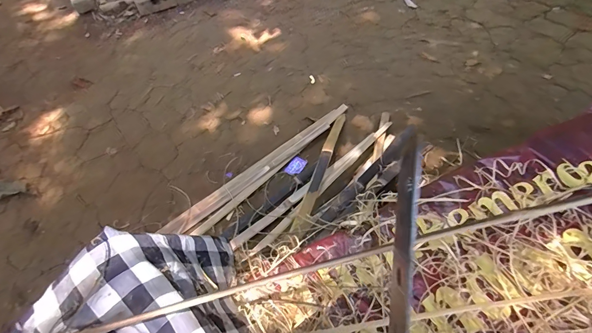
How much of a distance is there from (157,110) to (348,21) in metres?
1.011

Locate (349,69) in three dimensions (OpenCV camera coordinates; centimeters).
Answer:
(24.0, -43.6, 150.2)

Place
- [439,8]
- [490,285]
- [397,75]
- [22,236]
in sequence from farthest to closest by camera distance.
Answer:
1. [439,8]
2. [397,75]
3. [22,236]
4. [490,285]

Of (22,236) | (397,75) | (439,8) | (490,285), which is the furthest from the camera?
(439,8)

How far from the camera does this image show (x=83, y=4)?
1.873 meters

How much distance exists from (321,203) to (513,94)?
0.952 metres

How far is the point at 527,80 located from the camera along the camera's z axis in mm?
1398

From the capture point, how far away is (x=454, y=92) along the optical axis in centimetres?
140.2

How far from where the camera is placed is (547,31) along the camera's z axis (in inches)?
60.09

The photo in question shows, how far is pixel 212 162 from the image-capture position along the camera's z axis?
1.307 meters

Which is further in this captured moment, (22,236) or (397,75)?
(397,75)

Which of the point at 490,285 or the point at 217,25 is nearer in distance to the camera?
the point at 490,285

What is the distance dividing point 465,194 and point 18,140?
5.883ft

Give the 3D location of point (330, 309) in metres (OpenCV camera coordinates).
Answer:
(0.060, 0.246, 0.575)

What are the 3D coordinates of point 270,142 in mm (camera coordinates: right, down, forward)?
(-104, -97, 1342)

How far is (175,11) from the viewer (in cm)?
182.3

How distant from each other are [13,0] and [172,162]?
1.821m

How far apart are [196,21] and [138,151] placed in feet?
2.744

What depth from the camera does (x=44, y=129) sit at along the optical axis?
1.501 metres

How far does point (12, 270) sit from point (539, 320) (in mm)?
1444

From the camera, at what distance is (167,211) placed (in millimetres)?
1189

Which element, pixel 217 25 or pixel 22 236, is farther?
pixel 217 25

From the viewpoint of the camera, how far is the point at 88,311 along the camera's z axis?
0.396 meters
